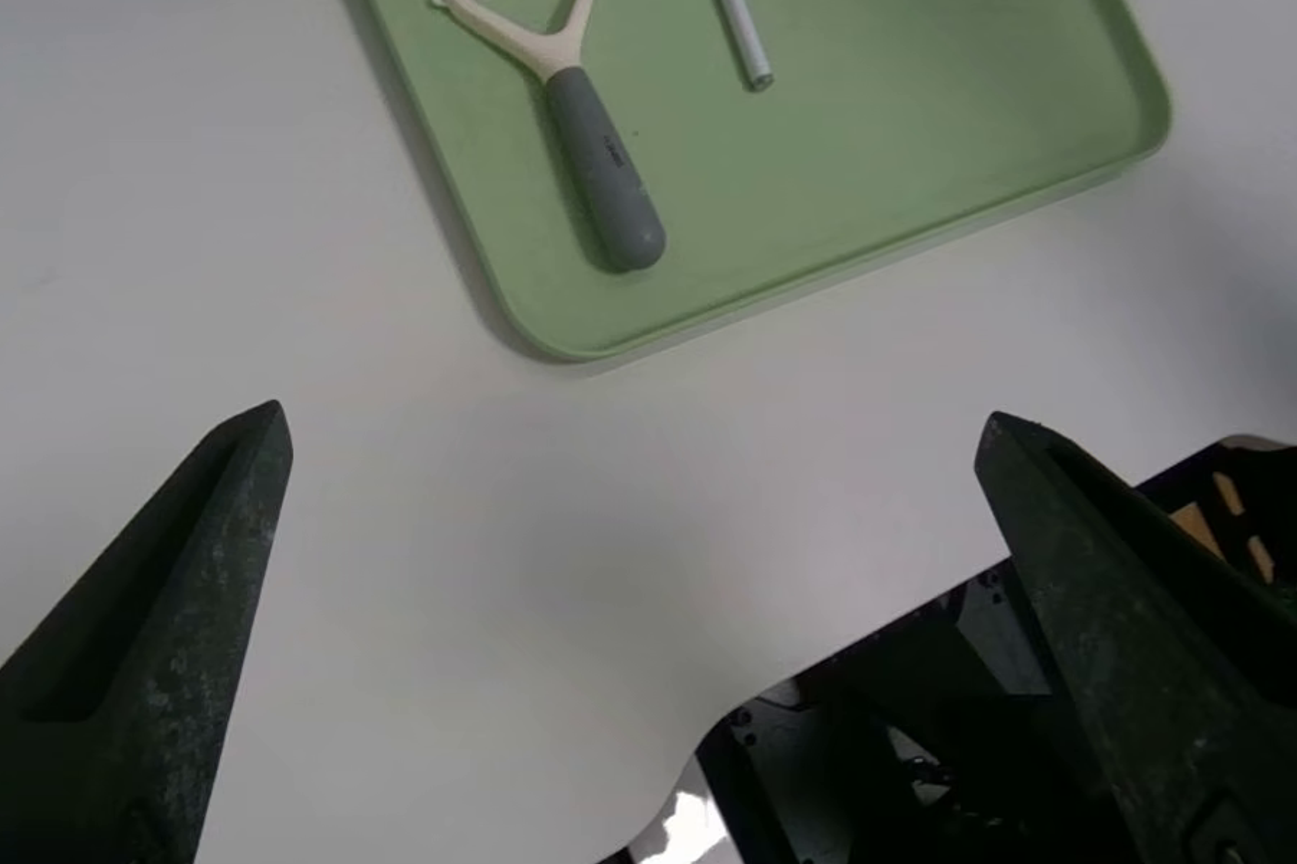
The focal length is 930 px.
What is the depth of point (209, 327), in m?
0.324
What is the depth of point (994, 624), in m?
0.490
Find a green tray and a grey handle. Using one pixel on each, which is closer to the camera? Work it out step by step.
Green tray: at (962, 102), depth ≈ 44.2 cm
Grey handle: at (630, 227), depth ≈ 35.4 cm
Comparison: 35.4 < 44.2
Answer: grey handle
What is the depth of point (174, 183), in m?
0.330
